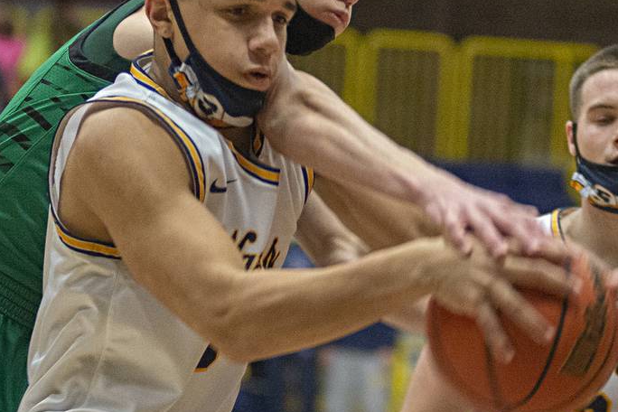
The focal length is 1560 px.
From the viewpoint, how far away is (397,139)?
1619 centimetres

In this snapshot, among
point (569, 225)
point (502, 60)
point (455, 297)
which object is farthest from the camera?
point (502, 60)

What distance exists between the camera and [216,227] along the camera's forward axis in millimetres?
2251

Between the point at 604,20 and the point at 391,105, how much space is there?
326 centimetres

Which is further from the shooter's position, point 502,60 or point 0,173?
point 502,60

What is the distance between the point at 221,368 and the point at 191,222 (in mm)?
397

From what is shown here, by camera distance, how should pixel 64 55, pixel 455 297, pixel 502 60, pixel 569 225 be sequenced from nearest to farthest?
1. pixel 455 297
2. pixel 64 55
3. pixel 569 225
4. pixel 502 60

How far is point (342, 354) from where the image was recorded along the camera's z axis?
1200cm

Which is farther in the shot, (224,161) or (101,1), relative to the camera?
(101,1)

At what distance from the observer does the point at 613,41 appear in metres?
18.2

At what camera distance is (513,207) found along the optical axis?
2213 millimetres

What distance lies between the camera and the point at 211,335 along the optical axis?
2.19 metres

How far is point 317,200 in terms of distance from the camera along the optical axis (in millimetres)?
3242

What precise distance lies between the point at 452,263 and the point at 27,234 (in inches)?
41.0

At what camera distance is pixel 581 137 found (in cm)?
367

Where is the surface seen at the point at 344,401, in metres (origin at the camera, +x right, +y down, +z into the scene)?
(0.27, 1.50, 11.98)

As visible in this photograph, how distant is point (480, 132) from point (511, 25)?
2.05 m

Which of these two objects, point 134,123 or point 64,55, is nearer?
point 134,123

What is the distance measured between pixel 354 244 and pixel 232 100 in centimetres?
84

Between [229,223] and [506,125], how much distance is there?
14.2 m

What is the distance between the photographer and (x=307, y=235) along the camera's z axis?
10.7 feet

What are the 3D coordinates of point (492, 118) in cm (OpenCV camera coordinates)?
(193, -92, 1646)

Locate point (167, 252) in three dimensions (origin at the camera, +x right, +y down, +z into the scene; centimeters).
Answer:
(-20, 7, 223)
